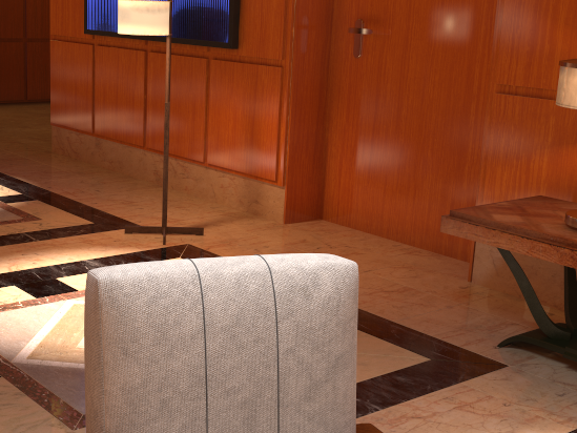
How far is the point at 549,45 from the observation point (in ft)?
15.2

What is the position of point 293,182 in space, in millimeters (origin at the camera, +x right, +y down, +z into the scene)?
(32, -229, 6269)

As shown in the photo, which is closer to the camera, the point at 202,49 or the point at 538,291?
the point at 538,291

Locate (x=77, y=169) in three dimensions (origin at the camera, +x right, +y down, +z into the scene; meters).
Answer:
(-1.80, -0.40, 7.82)

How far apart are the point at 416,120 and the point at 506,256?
1.89 m

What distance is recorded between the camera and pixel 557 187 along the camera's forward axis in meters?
4.69

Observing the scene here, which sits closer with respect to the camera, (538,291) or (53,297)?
(53,297)

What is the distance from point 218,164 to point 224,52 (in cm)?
80

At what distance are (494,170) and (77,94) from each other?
171 inches

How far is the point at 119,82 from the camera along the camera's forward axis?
754cm

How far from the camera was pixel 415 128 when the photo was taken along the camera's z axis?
19.0ft

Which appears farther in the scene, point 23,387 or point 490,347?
point 490,347

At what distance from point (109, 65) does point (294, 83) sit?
2.18 metres

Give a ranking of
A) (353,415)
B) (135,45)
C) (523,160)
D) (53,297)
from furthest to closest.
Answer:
1. (135,45)
2. (523,160)
3. (53,297)
4. (353,415)

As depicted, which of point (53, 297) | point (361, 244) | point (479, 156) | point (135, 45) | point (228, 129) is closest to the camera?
point (53, 297)

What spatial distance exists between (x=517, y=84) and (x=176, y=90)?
2.96 m

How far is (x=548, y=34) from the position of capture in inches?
183

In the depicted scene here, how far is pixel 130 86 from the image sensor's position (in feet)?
24.4

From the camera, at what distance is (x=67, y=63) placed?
8136 mm

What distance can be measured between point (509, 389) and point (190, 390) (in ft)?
7.62

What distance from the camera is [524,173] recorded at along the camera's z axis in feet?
15.8

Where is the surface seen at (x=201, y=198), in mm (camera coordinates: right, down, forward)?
(-655, -138, 6960)

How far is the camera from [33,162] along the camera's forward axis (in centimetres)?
805
